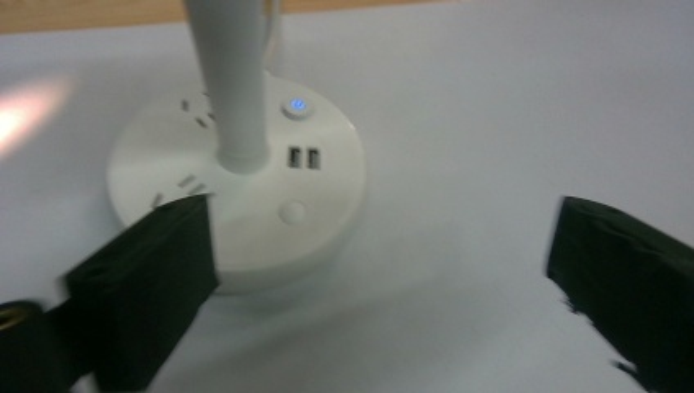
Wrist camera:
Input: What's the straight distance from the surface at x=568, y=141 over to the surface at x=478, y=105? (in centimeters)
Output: 6.8 centimeters.
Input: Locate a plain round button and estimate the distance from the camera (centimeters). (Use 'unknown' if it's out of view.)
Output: x=290, y=215, 15.3 centimeters
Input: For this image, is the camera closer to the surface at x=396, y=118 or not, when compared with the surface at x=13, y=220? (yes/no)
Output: No.
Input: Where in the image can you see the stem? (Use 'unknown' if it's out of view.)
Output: x=233, y=84
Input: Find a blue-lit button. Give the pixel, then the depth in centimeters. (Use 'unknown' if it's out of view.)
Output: x=297, y=107, 18.3 centimeters
